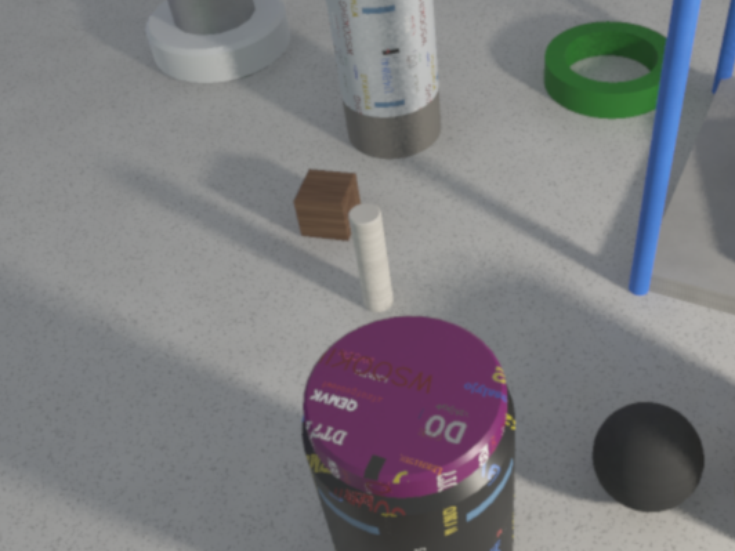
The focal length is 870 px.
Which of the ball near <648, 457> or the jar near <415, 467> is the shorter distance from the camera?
I'd say the jar.
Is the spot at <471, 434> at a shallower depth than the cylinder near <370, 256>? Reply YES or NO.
YES
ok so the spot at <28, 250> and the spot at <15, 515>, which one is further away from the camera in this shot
The spot at <28, 250>, by depth.
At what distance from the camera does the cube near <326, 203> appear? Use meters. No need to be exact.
The camera is 0.60m from the cube near <326, 203>.
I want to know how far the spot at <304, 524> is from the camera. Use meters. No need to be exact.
0.47m, roughly.
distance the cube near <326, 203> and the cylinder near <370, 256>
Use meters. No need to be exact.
Best guess: 0.08m.
